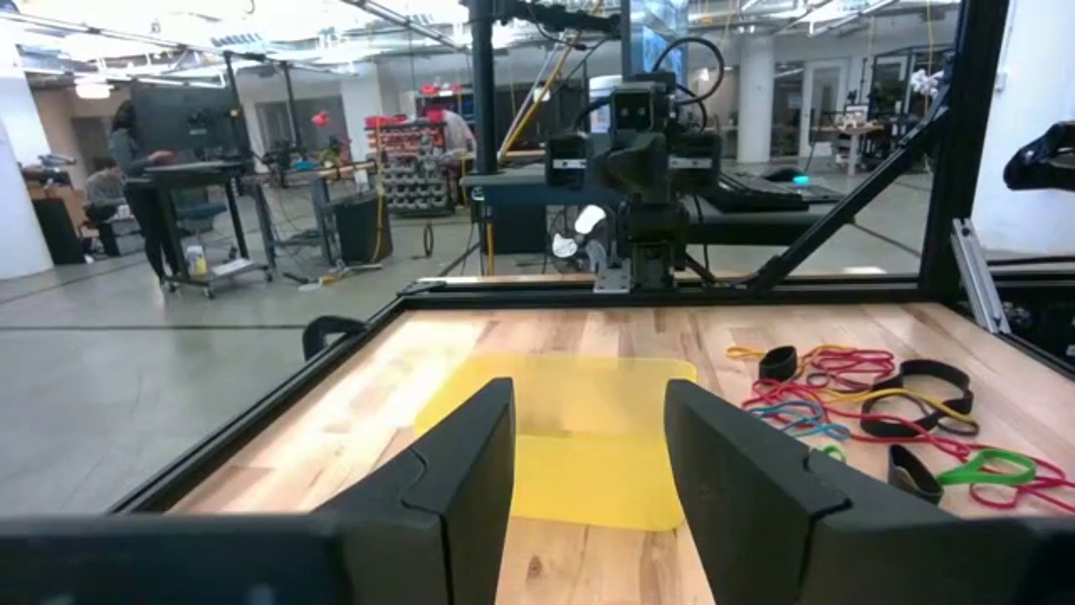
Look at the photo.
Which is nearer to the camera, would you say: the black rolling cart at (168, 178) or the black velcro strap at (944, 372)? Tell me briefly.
The black velcro strap.
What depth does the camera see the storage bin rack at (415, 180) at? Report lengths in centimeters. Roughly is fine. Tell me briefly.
Its depth is about 413 centimetres.
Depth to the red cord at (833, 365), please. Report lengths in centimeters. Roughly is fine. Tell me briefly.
Roughly 50 centimetres from the viewpoint.
